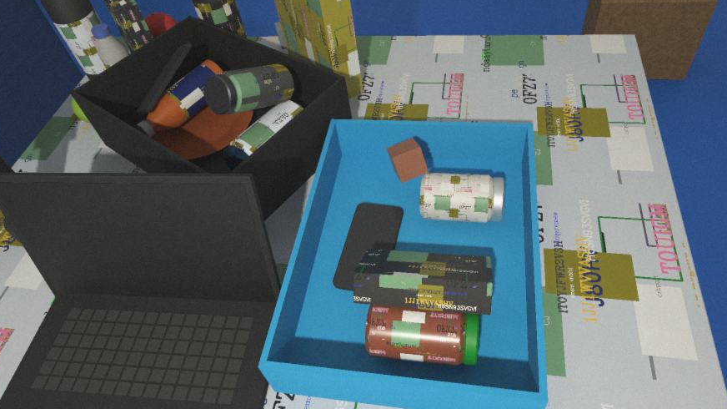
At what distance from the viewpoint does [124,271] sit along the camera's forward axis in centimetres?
68.2

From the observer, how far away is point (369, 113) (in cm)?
92.7

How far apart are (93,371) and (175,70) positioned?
500mm

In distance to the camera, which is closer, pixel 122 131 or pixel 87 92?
pixel 122 131

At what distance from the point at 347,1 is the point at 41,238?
552 millimetres

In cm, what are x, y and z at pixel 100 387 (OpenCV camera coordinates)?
(-32.2, 22.4, 64.0)

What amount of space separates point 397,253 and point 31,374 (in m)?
0.489

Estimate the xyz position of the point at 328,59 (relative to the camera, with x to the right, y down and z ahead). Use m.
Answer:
(-0.059, -0.245, 0.888)

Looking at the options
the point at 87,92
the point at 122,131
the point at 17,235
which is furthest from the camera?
the point at 87,92

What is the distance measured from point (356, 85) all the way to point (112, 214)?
0.488 m

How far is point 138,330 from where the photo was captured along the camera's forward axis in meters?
0.685

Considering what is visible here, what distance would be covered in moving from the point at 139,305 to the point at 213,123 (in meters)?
0.372

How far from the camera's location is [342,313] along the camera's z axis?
67.8 centimetres

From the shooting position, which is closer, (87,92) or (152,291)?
(152,291)

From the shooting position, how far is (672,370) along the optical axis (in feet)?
1.931

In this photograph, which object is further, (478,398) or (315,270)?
(315,270)

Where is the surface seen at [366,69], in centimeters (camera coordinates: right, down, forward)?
(0.6, -25.9, 100.9)

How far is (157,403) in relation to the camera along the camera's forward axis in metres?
0.619

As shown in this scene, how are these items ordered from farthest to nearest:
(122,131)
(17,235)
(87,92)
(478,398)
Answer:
(87,92) → (122,131) → (17,235) → (478,398)

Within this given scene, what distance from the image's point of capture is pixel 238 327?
2.204 feet

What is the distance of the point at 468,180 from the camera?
2.327 feet

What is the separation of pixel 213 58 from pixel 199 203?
0.526 meters

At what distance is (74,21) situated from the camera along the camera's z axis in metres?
0.952
